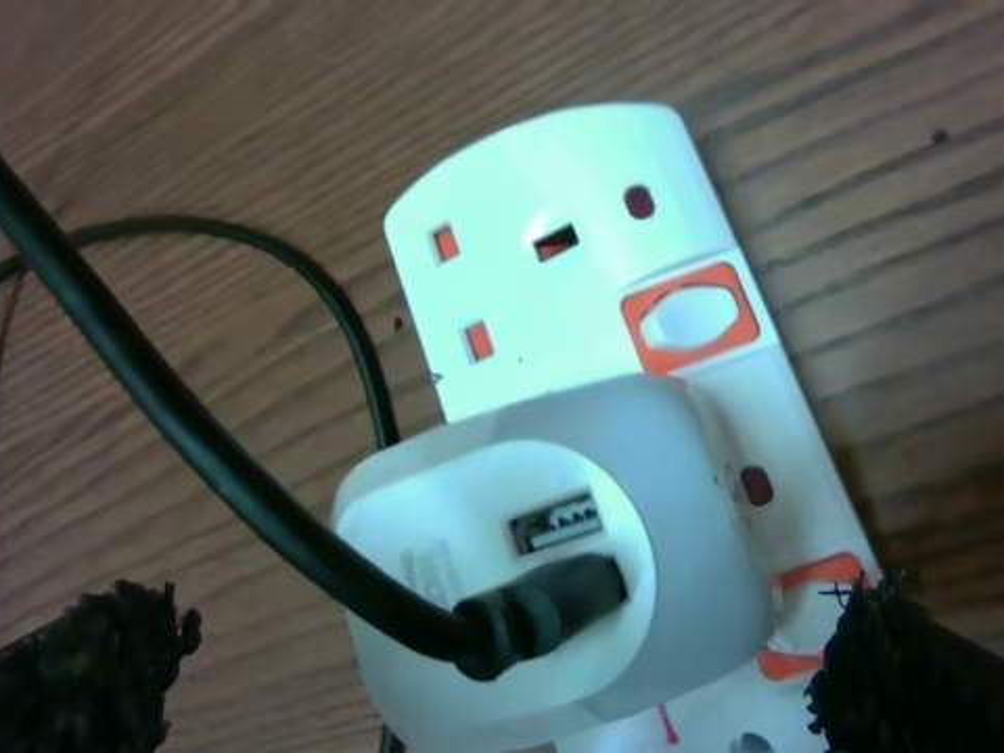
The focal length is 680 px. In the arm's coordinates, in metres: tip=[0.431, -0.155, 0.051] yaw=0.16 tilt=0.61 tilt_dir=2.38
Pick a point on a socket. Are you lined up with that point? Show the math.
Socket: at (559, 231)
Where the gripper would land, going straight down: (615, 543)
Gap right in the image ≈ -0.004 m
Gap up in the image ≈ 0.063 m
Image right, in the arm's axes = (cos(yaw), sin(yaw)) = (cos(0.16), sin(0.16)) = (0.987, 0.159)
Image up, in the arm's axes = (-sin(yaw), cos(yaw)) = (-0.159, 0.987)
Move = gap right × image right + gap up × image up = -0.004 × (0.987, 0.159) + 0.063 × (-0.159, 0.987) = (-0.014, 0.062) m
Goal = tip + move = (0.431, -0.155) + (-0.014, 0.062) = (0.417, -0.093) m
Length of the move = √((-0.014)² + 0.062²) = 0.064 m
Lined up (within 0.02 m)? 0.064 ≥ 0.02, so no
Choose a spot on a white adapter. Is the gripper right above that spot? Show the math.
White adapter: at (662, 503)
Where the gripper would land, going straight down: (615, 543)
Gap right in the image ≈ 0.021 m
Gap up in the image ≈ 0.018 m
Image right, in the arm's axes = (cos(yaw), sin(yaw)) = (cos(0.16), sin(0.16)) = (0.987, 0.159)
Image up, in the arm's axes = (-sin(yaw), cos(yaw)) = (-0.159, 0.987)
Move = gap right × image right + gap up × image up = 0.021 × (0.987, 0.159) + 0.018 × (-0.159, 0.987) = (0.018, 0.021) m
Goal = tip + move = (0.431, -0.155) + (0.018, 0.021) = (0.449, -0.134) m
Length of the move = √(0.018² + 0.021²) = 0.028 m
Lined up (within 0.02 m)? 0.028 ≥ 0.02, so no
